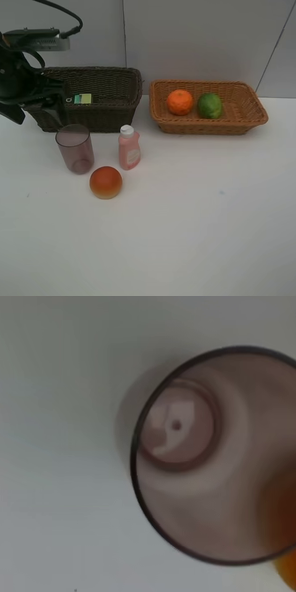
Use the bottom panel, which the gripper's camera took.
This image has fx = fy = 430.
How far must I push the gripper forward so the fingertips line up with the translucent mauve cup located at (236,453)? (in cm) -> 10
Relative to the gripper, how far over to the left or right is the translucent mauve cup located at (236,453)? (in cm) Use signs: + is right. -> 6
